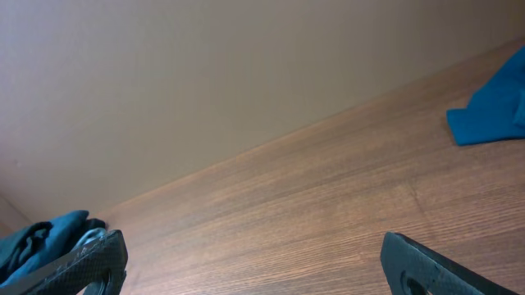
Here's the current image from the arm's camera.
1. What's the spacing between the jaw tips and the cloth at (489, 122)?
0.391 m
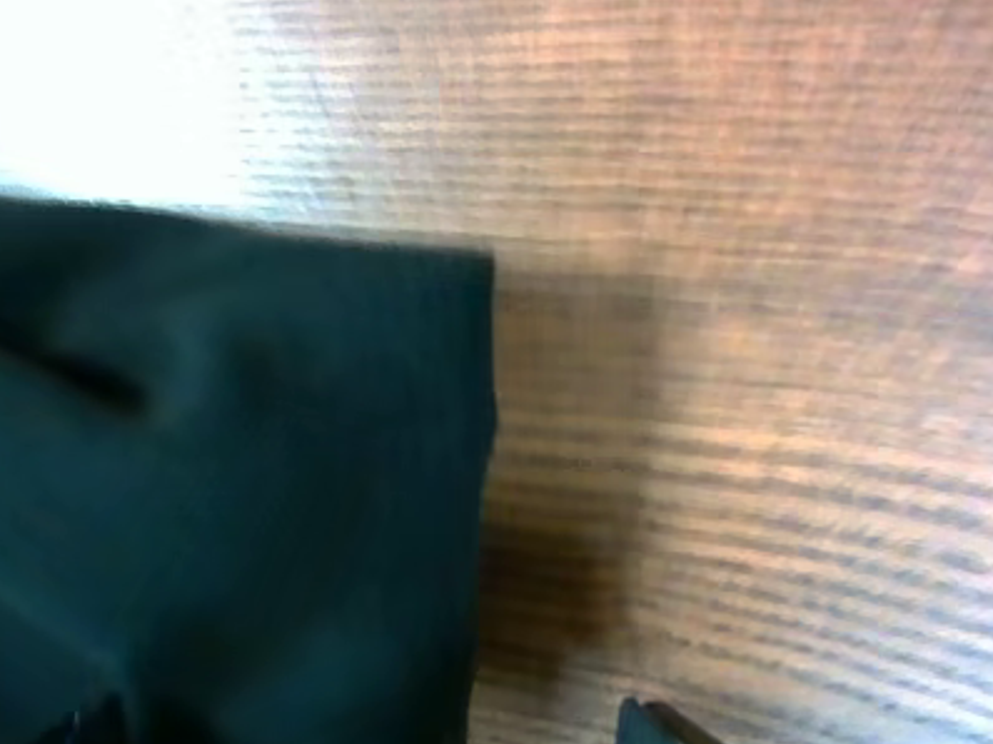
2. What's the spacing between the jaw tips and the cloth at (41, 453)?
0.062 m
